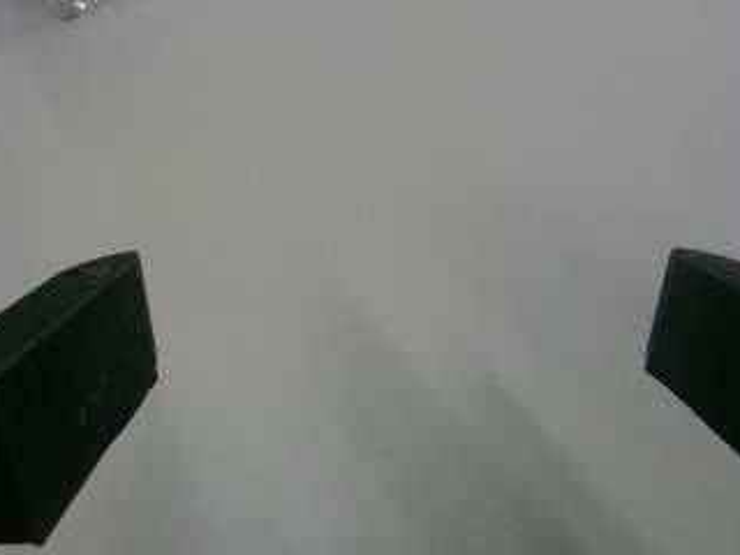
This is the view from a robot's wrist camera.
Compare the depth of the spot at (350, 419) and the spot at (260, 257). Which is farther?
the spot at (260, 257)

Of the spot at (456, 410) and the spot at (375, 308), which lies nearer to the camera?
the spot at (456, 410)

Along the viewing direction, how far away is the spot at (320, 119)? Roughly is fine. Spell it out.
two hundred twenty-four millimetres

